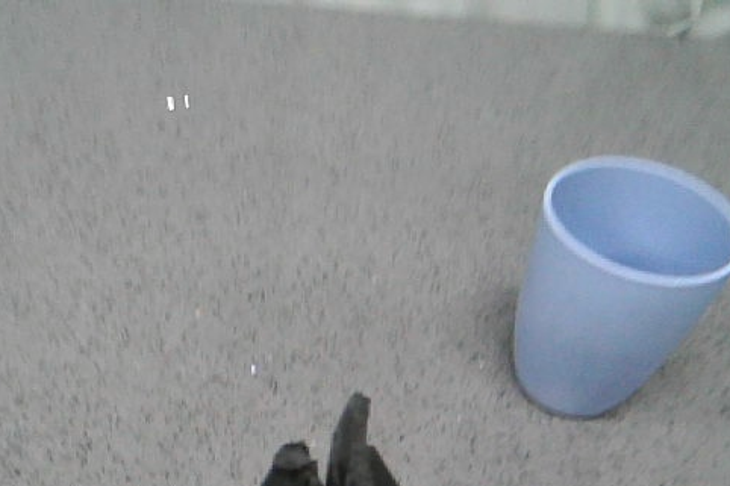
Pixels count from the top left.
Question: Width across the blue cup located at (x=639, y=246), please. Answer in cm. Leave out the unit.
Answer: 7

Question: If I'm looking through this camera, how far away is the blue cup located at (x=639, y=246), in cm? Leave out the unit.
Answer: 34

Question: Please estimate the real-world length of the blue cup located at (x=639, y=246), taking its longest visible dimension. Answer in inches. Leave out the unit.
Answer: 5

